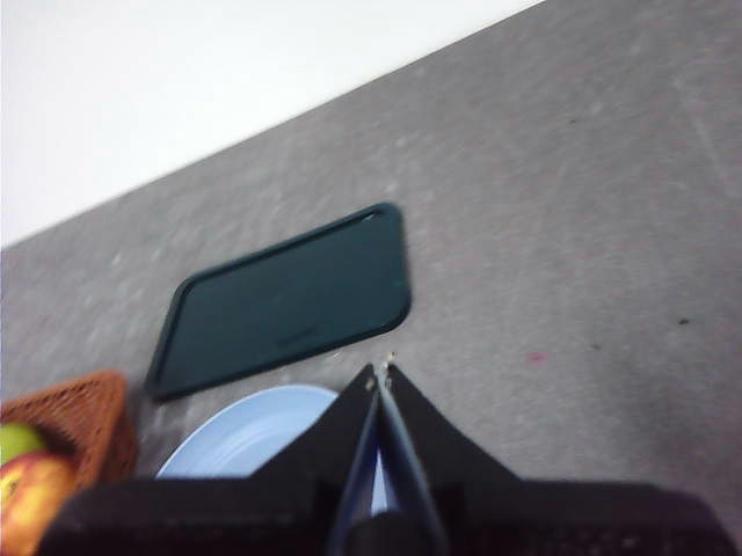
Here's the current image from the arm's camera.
To point right at the basket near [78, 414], the image-frame shift for the gripper is down.
Ignoring sideways offset, the basket is ahead of the fingertips along the gripper's axis by 27.6 cm.
In the left-right direction, the basket is displaced from the claw by 26.1 cm to the left.
